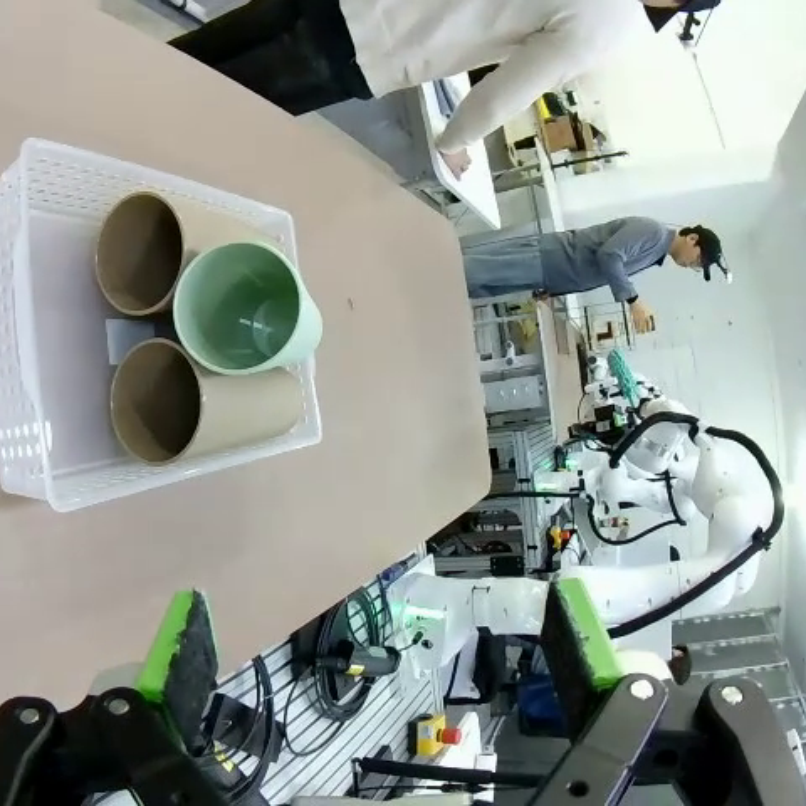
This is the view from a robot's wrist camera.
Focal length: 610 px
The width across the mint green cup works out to eighty-nine millimetres.
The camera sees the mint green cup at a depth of four hundred fifteen millimetres.
